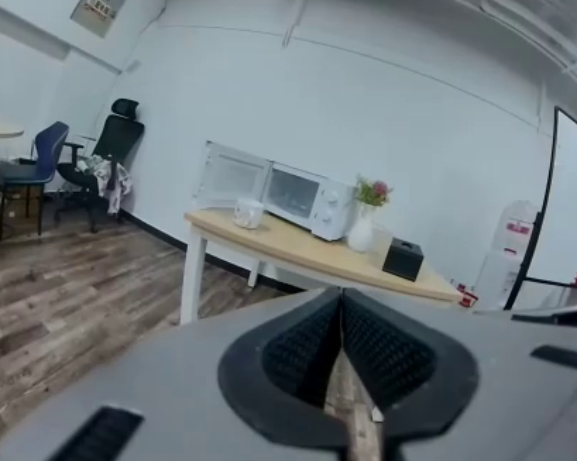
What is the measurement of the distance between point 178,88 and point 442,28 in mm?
2707

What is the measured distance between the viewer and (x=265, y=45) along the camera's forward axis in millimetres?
1520

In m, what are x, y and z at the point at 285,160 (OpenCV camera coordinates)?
(-0.036, -0.564, 1.674)

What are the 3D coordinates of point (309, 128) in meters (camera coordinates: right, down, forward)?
(0.147, -0.811, 1.580)

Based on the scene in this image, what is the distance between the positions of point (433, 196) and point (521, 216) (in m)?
0.841

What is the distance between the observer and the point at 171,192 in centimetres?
199.9

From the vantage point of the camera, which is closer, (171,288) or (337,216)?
(337,216)

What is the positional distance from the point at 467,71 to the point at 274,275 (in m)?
2.595

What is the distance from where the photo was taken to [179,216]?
2024mm

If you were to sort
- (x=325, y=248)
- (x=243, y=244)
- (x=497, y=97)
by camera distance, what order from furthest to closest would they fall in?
(x=497, y=97)
(x=325, y=248)
(x=243, y=244)

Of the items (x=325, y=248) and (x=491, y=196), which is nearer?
(x=325, y=248)

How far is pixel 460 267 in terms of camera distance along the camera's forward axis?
1.523 m

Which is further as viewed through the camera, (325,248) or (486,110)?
(486,110)

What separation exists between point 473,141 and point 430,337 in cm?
207.5

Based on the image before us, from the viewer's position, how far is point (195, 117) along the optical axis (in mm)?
1798

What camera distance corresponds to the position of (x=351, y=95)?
1.445 metres

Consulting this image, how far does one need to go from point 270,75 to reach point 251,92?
22.1cm

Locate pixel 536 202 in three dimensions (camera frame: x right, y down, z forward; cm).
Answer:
(236.4, -12.8, 120.1)

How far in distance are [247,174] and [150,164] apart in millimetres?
1657

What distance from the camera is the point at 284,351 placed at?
78 mm

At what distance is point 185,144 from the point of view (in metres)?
1.870

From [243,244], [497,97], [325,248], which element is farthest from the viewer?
[497,97]

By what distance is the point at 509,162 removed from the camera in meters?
1.207
